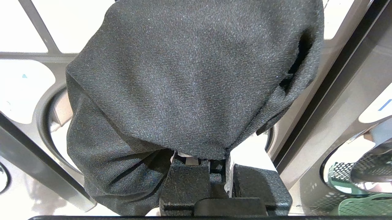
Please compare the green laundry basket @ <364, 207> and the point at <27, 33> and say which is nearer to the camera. point at <27, 33>
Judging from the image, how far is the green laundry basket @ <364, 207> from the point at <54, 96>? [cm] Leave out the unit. 104.3
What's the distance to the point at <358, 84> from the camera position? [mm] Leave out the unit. 355
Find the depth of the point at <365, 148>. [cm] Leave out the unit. 47.1
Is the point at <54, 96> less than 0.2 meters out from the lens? no
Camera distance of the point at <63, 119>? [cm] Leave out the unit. 38.9
